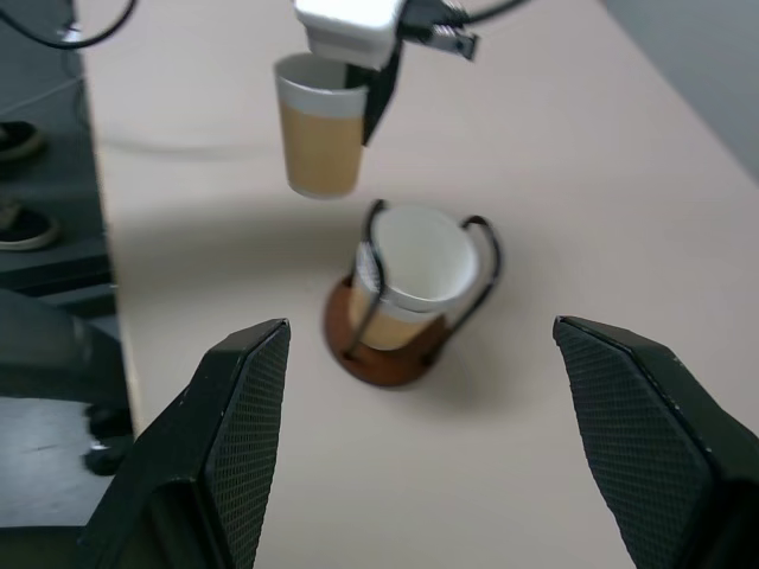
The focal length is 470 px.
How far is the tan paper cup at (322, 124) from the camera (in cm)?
30.8
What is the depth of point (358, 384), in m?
0.359
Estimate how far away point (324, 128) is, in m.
0.295
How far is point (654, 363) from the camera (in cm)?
7.4
